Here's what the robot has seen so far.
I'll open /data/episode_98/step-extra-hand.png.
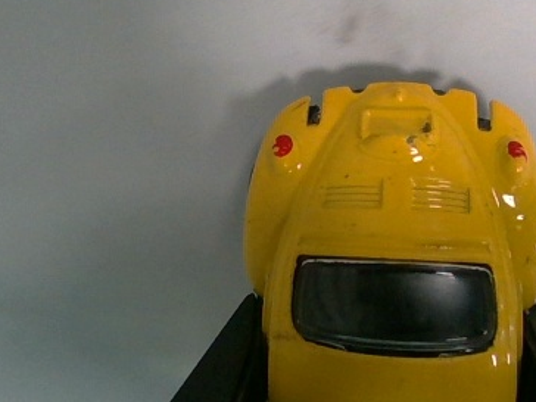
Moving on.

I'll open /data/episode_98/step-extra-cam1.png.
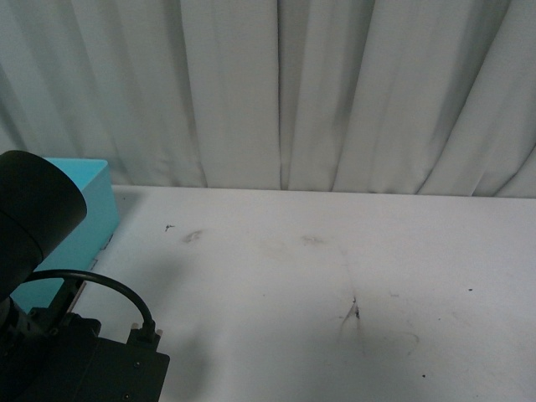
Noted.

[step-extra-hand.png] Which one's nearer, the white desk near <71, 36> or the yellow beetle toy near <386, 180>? yellow beetle toy
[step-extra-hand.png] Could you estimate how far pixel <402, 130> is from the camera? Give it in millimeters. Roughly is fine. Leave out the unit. 75
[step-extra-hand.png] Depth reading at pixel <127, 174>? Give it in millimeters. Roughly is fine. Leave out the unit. 109
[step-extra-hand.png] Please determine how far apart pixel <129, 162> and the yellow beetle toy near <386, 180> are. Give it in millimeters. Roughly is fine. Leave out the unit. 52
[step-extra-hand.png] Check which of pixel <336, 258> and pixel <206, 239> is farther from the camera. pixel <206, 239>
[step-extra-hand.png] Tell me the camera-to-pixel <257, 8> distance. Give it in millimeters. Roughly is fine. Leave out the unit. 88
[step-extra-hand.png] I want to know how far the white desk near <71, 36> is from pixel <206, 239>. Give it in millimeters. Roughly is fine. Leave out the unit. 43
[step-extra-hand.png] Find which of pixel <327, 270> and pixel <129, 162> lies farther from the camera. pixel <129, 162>
